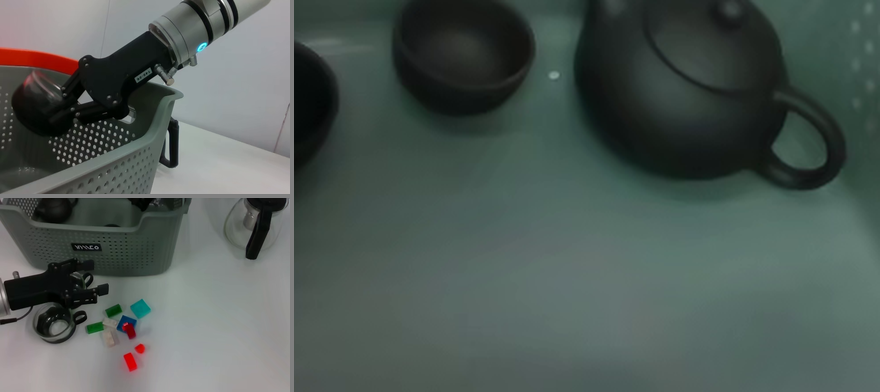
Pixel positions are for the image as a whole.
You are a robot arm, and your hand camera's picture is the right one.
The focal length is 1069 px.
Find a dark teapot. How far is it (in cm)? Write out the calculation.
Pixel: (684, 79)
Endpoints: (577, 58), (799, 92)
Apparent size = √((799 - 577)² + (92 - 58)²) = 225 px
Actual size ≈ 8.2 cm
Depth = focal length · actual size / apparent size = 1069 · 8.2 / 225 = 39.0 cm
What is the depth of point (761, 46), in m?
0.386
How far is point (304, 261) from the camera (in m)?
0.329
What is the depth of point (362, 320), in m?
0.323
